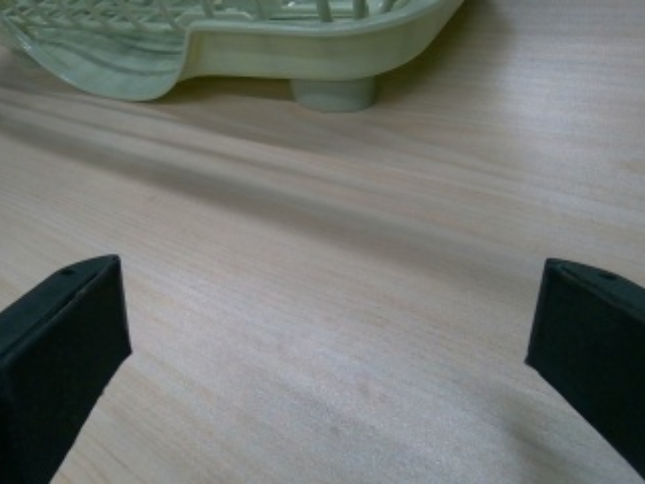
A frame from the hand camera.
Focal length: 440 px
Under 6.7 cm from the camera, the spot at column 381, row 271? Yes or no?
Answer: no
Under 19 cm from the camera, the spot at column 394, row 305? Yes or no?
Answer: yes
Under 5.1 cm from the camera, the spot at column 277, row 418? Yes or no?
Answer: no
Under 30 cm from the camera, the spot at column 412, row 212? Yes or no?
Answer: yes
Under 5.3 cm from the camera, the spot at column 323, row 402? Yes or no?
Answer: no
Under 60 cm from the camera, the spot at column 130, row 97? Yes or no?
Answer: yes
